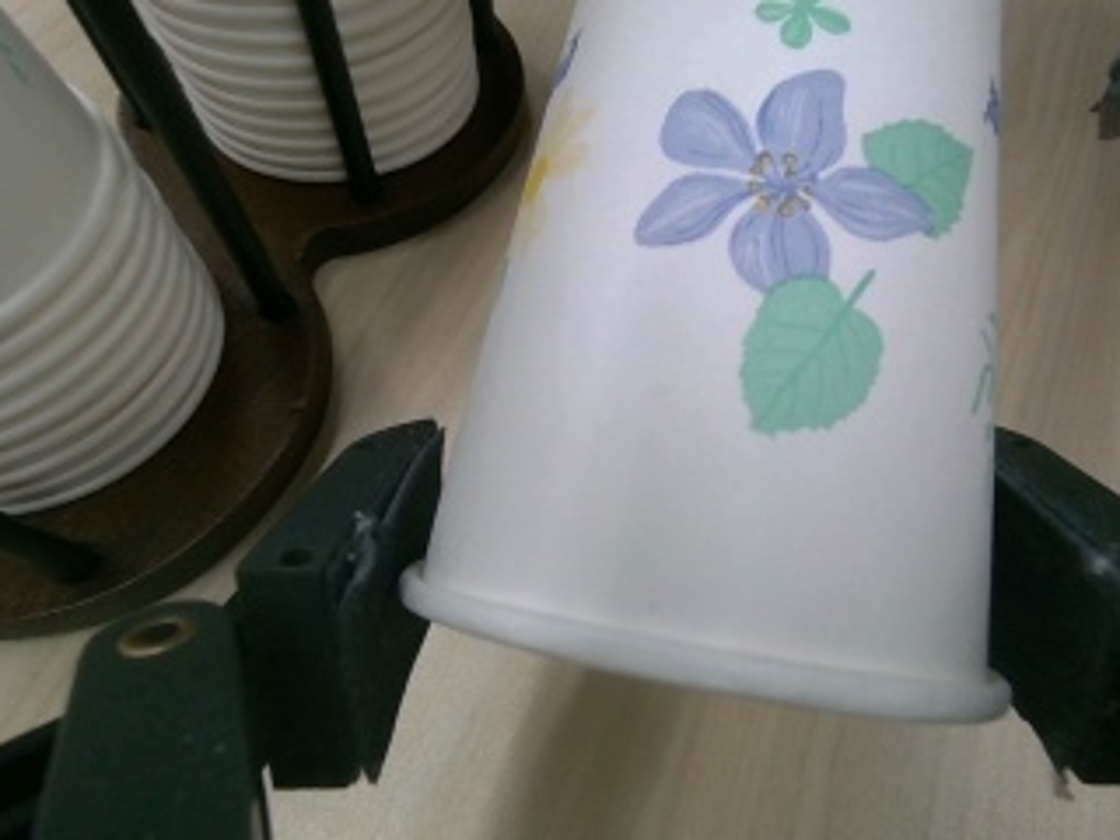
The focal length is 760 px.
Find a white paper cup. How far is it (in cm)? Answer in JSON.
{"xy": [747, 330], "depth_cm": 6.0}
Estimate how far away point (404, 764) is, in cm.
13.4
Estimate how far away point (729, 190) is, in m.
0.063
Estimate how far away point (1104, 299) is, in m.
0.196
